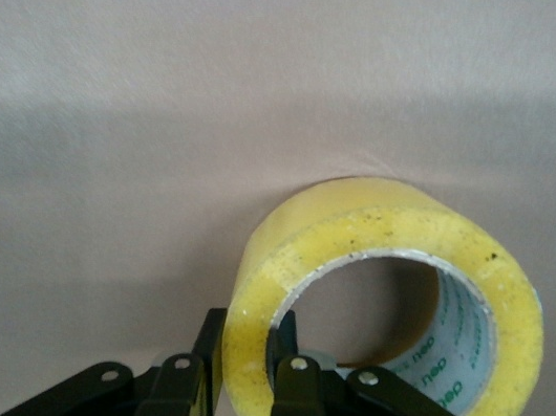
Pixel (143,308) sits one hundred eighty-seven millimetres from the camera.
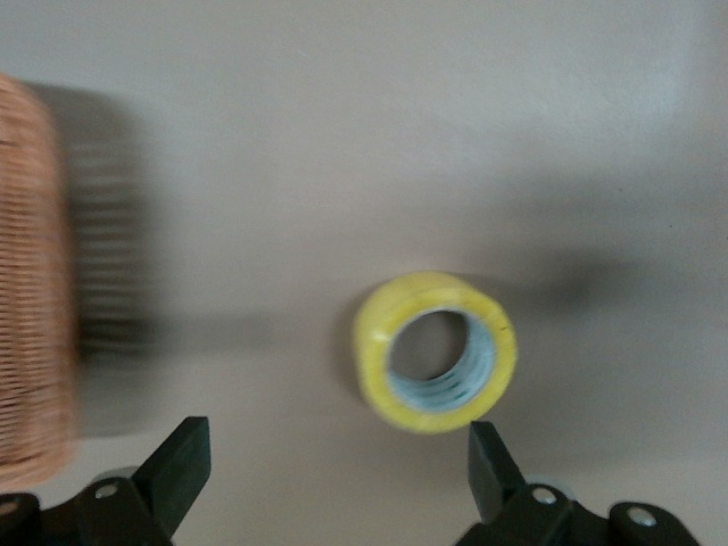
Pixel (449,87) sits three hundred ten millimetres from the camera.
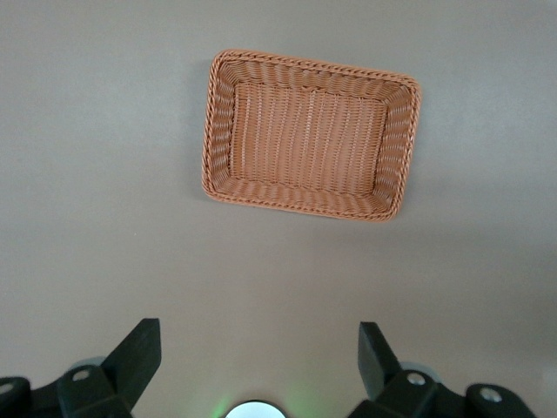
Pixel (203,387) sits seven hundred twenty-five millimetres from the camera.
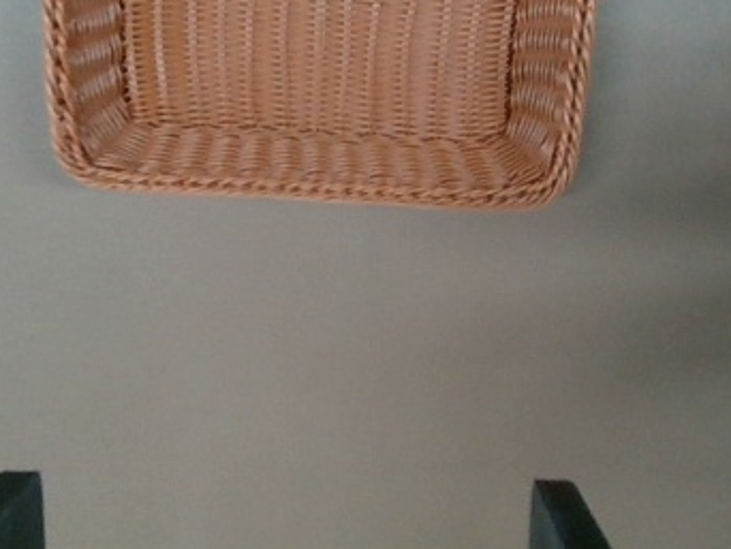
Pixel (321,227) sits six hundred twenty millimetres from the camera.
